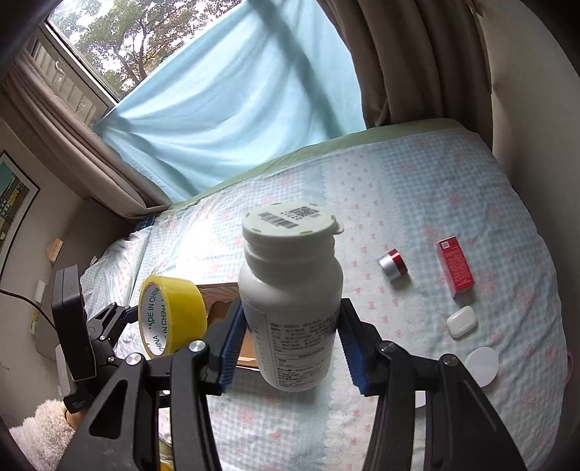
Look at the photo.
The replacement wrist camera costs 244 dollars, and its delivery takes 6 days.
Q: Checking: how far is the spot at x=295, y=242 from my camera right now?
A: 78 mm.
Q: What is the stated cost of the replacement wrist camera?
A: The replacement wrist camera costs 244 dollars.
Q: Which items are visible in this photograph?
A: A white bottle, a yellow roll, an open brown box, a red box, a small red and white cylinder, small white rounded objects, a patterned cloth, curtains and part of a person's hand are visible.
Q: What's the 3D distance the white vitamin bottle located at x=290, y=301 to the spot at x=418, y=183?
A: 488 mm.
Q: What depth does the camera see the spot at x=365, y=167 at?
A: 531 mm.
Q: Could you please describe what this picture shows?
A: The picture shows a white bottle between two black gripper fingers above a surface covered with a pale patterned cloth, with several small objects lying on it and curtains in the background.
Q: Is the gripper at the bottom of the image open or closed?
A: The gripper is open, with its fingers apart on either side of an object.
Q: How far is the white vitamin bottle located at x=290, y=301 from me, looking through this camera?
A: 84 mm.
